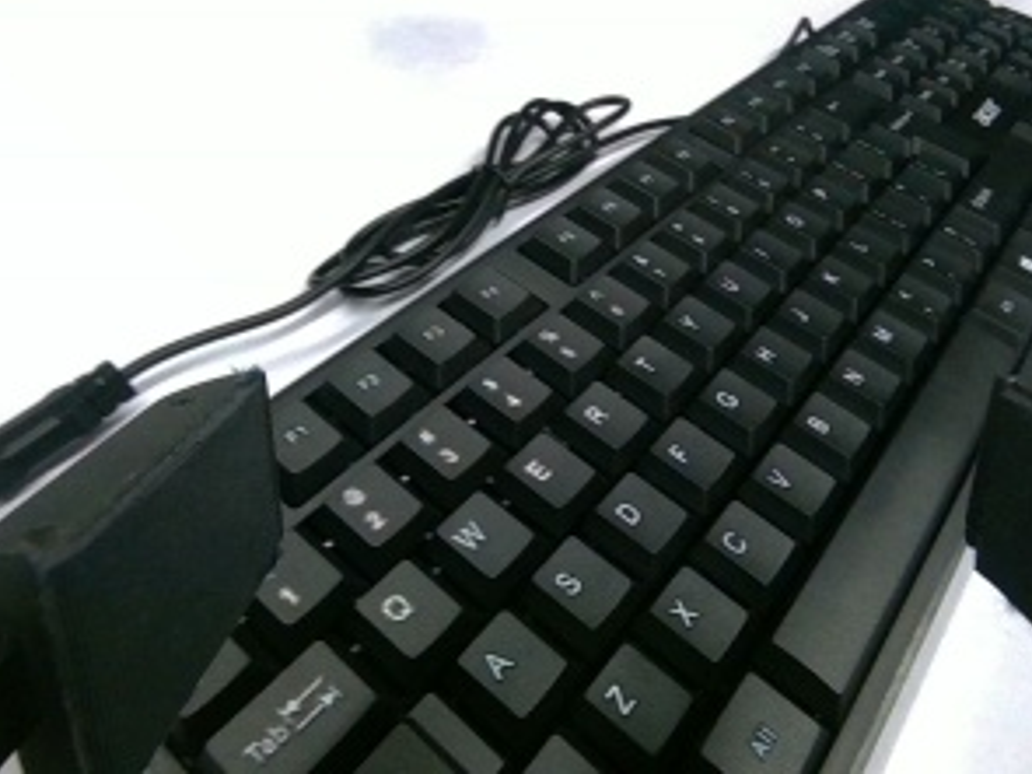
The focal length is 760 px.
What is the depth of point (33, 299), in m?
0.192
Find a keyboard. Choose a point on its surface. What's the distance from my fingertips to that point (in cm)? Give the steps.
Where the fingertips would meet: at (621, 404), depth ≈ 11.4 cm
Keyboard: at (624, 460), depth ≈ 15.8 cm
Ahead = object depth - fingertip depth = 15.8 - 11.4 = 4.4 cm
Right of the fingertips ≈ 0.5 cm
Down from the fingertips ≈ 1.5 cm
Straight-line distance = √(ahead² + right² + down²) = √(4.4² + 0.5² + 1.5²) = 4.7 cm
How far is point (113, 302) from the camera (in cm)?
19.5
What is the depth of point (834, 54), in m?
0.293
